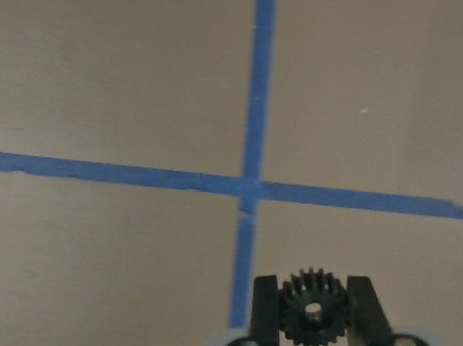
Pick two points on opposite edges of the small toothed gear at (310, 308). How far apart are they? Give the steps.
Actual size ≈ 1.9 cm
Opposite edges: (281, 309), (348, 307)
Apparent size = √((348 - 281)² + (309 - 307)²) = 67 px
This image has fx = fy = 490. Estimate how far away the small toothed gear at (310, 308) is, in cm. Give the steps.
Depth = focal length · actual size / apparent size = 490 · 1.9 / 67 = 13.9 cm
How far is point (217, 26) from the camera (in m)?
0.236
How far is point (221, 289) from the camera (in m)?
0.264
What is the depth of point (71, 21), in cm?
23.4
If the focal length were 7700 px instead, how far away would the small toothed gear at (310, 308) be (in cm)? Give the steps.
Depth = focal length · actual size / apparent size = 7700 · 1.9 / 67 = 218.4 cm
